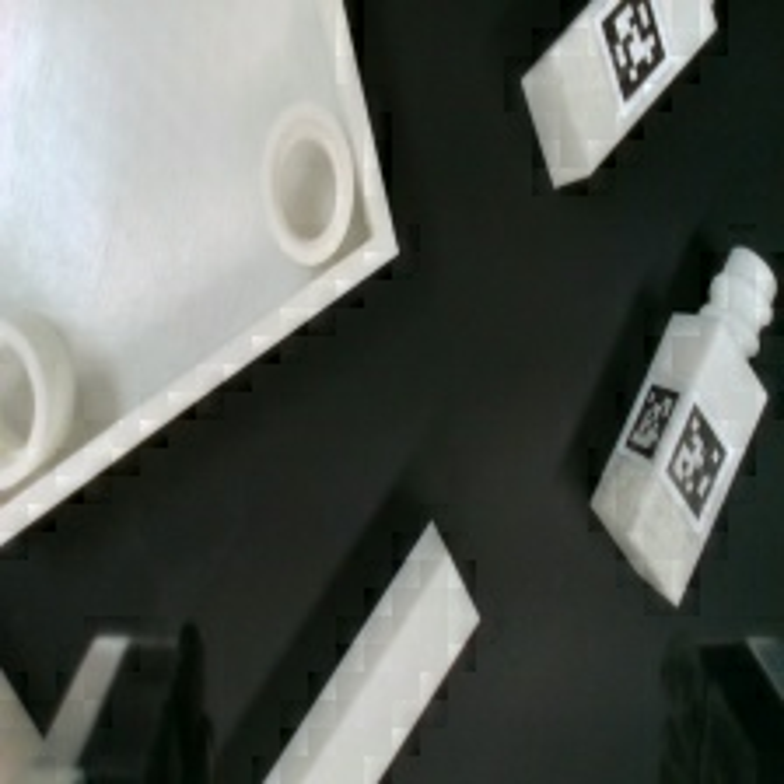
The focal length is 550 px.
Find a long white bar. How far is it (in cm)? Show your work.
Pixel: (418, 631)
Edge pixels: (347, 652), (426, 703)
Size in pixels = √((426 - 347)² + (703 - 652)²) = 94 px
True size ≈ 3.6 cm
Distance from the camera = focal length × true size / size in pixels = 550 × 3.6 / 94 = 21.1 cm
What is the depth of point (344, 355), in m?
0.232
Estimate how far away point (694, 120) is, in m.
0.251
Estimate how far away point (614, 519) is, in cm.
23.7
